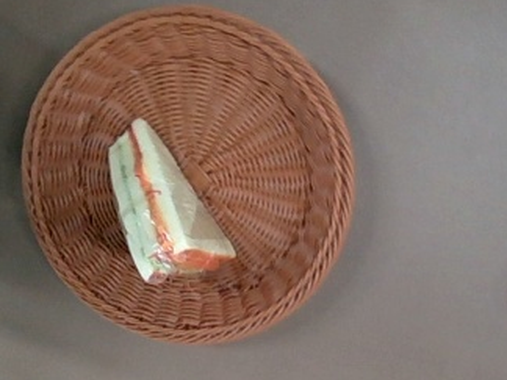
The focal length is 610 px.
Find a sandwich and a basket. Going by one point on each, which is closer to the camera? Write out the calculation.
Sandwich: pixel (161, 207), depth ~ 49.5 cm
Basket: pixel (265, 99), depth ~ 55.1 cm
Compare the depths: 49.5 < 55.1
Closer to the camera: sandwich
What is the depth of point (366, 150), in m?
0.565
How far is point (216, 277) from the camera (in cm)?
60.1
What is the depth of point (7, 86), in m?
0.579
